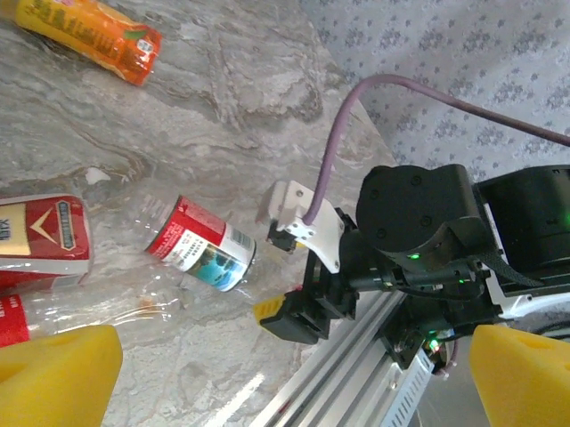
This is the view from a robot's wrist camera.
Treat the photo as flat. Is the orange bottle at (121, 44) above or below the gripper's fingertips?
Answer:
above
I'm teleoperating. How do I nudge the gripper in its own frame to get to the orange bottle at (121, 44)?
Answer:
18 centimetres to the left, then 8 centimetres up, then 33 centimetres forward
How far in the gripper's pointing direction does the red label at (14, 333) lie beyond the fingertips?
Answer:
9 centimetres
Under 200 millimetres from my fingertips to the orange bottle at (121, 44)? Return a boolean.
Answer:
false
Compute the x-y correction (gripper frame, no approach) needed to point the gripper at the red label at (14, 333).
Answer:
17 centimetres to the left, then 9 centimetres down
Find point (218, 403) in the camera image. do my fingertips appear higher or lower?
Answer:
higher
